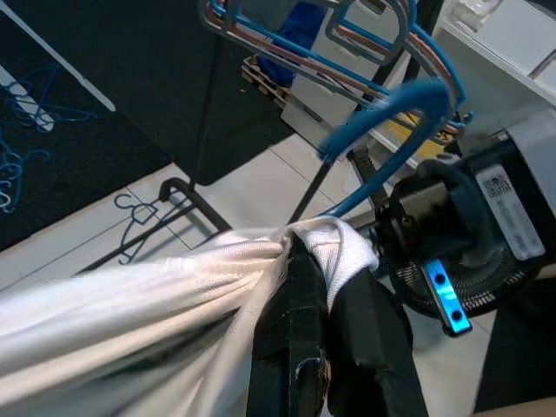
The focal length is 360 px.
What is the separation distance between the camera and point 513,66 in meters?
1.181

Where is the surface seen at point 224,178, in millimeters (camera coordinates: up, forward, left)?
(103, 1243, 200)

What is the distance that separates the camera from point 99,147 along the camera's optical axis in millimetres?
1078

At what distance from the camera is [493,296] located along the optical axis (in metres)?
0.844

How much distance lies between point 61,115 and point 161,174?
1.168 feet

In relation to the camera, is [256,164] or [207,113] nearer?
[207,113]

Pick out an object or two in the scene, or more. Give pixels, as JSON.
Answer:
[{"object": "hook", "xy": [393, 109]}]

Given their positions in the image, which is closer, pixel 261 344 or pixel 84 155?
pixel 261 344

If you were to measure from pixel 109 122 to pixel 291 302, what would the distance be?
1253 mm

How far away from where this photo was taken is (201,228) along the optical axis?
3.526 ft

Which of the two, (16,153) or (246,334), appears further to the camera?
(16,153)

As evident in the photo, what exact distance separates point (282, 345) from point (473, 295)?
0.940 meters

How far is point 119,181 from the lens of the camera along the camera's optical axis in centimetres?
104.1

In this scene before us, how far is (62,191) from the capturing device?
3.138 ft

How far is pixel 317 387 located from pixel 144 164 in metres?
1.148

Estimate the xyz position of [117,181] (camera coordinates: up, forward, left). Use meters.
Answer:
(0.078, 1.038, 0.486)

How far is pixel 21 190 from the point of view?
91.5cm

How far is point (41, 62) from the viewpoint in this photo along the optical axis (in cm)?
118.0
